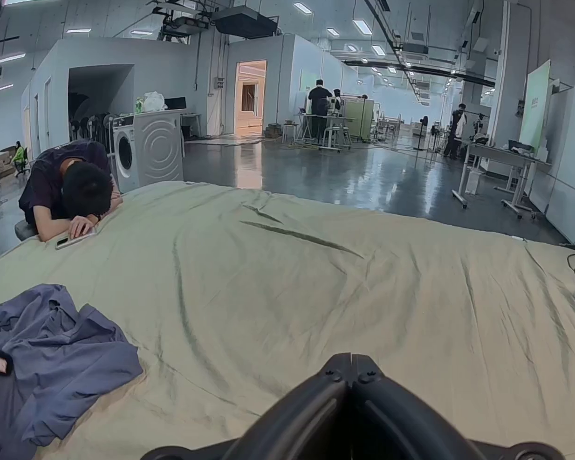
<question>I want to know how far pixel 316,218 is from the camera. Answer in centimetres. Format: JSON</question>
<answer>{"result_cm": 81.2}</answer>
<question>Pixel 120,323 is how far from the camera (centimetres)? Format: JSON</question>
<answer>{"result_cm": 39.9}</answer>
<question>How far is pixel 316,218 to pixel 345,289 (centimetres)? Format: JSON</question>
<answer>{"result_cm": 35.6}</answer>
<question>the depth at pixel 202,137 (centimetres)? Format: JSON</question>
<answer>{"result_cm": 717.5}</answer>
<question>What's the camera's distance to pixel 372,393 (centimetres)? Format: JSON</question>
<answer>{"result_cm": 7.1}</answer>
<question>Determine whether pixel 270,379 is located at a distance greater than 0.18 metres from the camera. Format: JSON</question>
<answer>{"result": true}</answer>
